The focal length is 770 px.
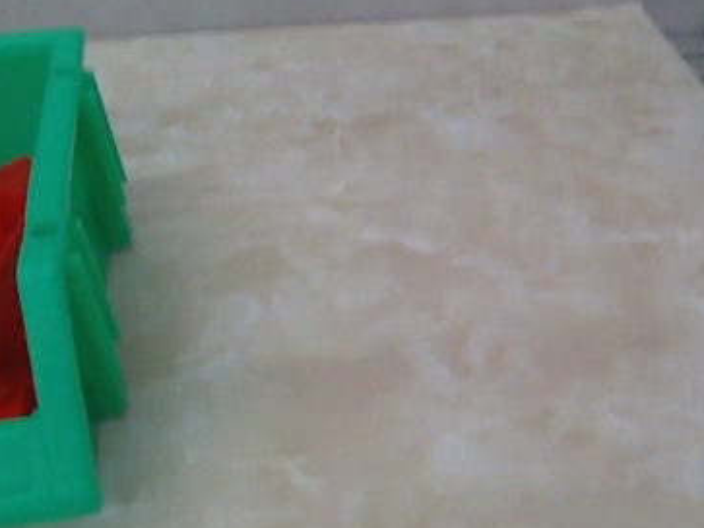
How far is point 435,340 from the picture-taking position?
0.285m

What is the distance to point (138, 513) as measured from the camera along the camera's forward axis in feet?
0.781

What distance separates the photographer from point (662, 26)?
50.7 centimetres

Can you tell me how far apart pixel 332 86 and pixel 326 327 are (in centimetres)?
18.3

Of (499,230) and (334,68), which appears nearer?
(499,230)

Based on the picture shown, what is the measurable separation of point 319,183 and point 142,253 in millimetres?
85

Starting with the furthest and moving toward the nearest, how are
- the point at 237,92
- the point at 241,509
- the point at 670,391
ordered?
the point at 237,92 > the point at 670,391 > the point at 241,509

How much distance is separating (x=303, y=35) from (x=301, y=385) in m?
0.273

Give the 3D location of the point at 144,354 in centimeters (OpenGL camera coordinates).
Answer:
(-7.5, -3.4, -28.9)

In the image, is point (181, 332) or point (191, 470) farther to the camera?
point (181, 332)

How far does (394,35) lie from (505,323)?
24.5cm

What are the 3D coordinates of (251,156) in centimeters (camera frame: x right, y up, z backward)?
(-4.7, 5.1, -38.3)

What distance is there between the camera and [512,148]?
0.380 m

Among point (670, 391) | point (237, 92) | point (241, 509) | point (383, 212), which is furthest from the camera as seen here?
point (237, 92)

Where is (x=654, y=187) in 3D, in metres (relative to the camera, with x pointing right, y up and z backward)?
(0.143, 0.037, -0.351)

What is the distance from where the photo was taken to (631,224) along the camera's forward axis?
0.331m

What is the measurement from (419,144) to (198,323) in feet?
0.491

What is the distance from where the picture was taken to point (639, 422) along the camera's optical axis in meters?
0.250

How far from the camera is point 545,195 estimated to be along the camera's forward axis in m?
0.350

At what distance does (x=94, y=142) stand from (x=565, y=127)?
226 millimetres

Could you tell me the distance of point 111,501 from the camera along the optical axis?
242 mm

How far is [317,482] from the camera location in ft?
0.793

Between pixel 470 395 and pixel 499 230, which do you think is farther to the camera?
pixel 499 230
